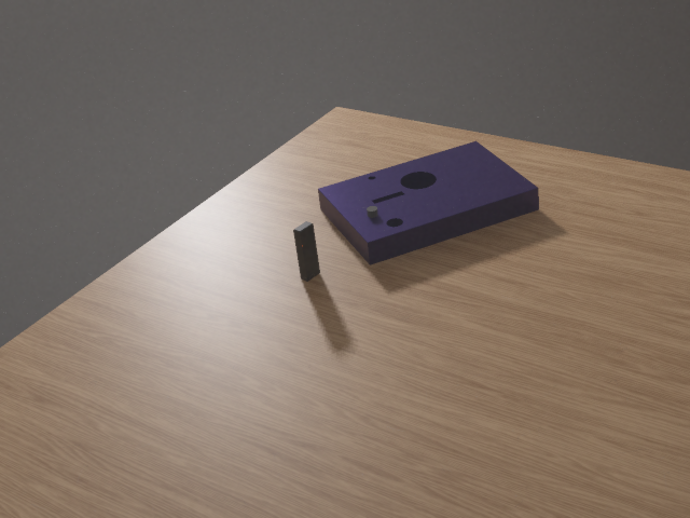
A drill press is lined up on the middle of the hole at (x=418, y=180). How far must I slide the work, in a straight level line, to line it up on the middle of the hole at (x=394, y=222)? 9.3 centimeters
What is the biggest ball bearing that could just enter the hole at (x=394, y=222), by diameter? 1.8 centimeters
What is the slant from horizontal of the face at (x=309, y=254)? 90°
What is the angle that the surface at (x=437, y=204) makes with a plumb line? 90°
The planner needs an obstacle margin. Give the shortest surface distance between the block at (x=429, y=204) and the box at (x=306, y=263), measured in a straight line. 5.0 centimeters
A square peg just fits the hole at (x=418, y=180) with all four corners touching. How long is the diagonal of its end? 4.1 centimeters
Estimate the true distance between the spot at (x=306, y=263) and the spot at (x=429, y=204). 15.7 centimeters
